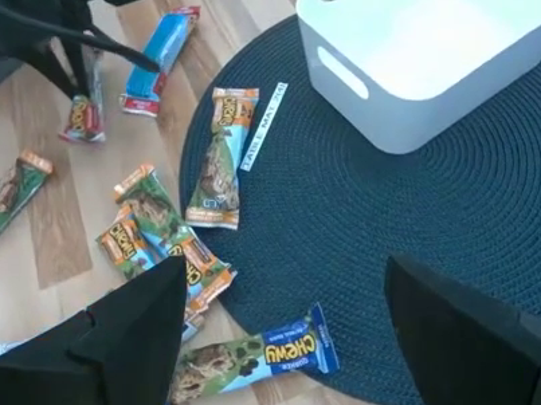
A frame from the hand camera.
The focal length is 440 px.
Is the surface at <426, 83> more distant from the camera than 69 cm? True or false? false
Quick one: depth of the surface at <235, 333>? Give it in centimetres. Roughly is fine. around 31 cm
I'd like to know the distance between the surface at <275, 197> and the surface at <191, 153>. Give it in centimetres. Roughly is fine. around 9 cm
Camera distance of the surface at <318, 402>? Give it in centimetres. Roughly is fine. around 29 cm
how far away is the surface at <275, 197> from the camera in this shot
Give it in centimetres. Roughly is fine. around 36 cm
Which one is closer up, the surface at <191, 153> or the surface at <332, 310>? the surface at <332, 310>
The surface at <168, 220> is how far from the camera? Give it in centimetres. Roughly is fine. around 34 cm
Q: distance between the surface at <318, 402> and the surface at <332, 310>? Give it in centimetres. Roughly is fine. around 6 cm
